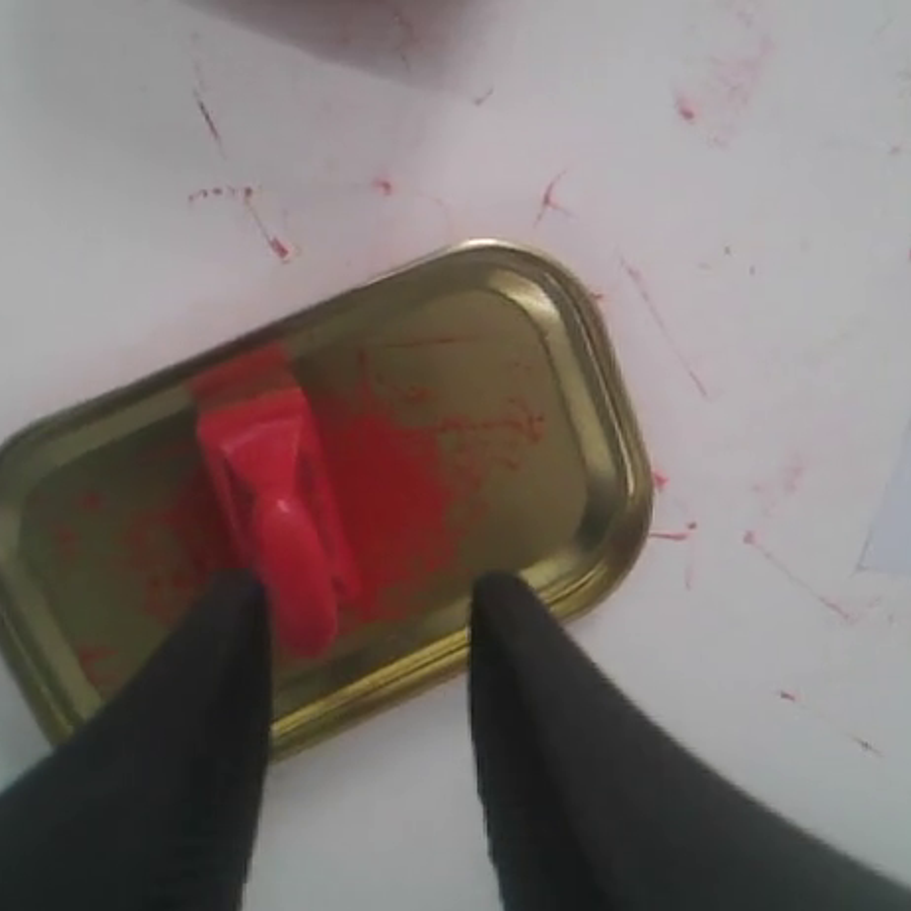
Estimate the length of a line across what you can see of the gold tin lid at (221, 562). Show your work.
Actual span ≈ 14.2 cm
Edges: (5, 654), (624, 392)
Span in pixels = sqrt((624 - 5)^2 + (654 - 392)^2) = 672 px
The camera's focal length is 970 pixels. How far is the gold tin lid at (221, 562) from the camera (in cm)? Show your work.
Distance = focal length * actual span / span in pixels = 970 * 14.2 / 672 = 20.5 cm
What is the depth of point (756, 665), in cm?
23.9
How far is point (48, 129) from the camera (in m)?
0.187
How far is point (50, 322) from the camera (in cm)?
19.3
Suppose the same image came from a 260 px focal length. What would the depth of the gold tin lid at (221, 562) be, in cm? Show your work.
Distance = focal length * actual span / span in pixels = 260 * 14.2 / 672 = 5.5 cm
